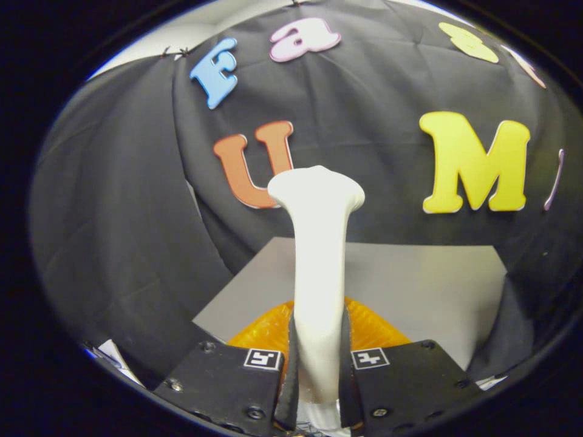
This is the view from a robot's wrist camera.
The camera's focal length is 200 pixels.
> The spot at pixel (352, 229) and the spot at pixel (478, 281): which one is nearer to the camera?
The spot at pixel (478, 281)
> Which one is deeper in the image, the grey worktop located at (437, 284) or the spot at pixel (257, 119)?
The spot at pixel (257, 119)
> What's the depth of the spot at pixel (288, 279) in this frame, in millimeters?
About 323 mm
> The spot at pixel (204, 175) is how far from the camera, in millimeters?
About 633 mm
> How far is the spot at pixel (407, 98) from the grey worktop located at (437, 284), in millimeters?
About 479 mm
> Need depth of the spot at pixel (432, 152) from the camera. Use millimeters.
About 363 mm
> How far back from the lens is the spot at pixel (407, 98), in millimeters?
About 323 mm
